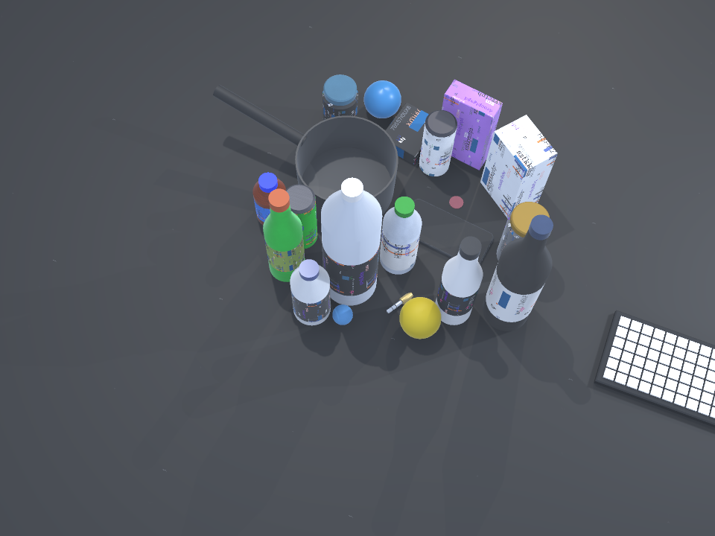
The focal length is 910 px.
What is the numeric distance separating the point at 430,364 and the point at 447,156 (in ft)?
1.173

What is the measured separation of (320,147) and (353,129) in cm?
6.9

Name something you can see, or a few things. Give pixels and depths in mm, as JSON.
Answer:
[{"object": "pot", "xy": [333, 152], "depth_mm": 1619}, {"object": "bottle", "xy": [400, 237], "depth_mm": 1406}]

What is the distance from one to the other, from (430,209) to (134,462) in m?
0.635

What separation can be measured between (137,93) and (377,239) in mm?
613

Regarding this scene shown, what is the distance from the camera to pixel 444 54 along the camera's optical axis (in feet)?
5.637

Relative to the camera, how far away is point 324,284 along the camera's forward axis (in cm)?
138.6

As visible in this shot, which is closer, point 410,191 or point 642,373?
point 642,373

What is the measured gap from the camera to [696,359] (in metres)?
1.455

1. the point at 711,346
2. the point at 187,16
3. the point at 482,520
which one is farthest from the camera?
the point at 187,16

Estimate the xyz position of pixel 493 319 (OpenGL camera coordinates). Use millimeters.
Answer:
(218, -83, -1467)

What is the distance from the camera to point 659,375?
4.725ft

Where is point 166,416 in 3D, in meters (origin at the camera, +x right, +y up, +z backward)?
(-0.296, -0.230, -1.417)

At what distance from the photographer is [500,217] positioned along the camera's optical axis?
5.163ft

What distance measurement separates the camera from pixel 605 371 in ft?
4.730

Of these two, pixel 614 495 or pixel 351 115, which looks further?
pixel 351 115

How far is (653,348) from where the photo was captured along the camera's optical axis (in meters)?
1.459

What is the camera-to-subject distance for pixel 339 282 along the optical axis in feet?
4.673
